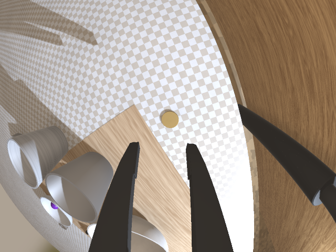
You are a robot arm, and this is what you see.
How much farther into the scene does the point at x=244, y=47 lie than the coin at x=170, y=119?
374 millimeters.

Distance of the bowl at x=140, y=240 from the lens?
285 millimeters.

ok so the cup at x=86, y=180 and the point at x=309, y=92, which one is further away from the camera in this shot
The point at x=309, y=92.

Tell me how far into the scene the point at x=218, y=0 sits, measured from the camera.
537 millimeters.

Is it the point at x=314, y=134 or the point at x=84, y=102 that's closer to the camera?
The point at x=84, y=102.

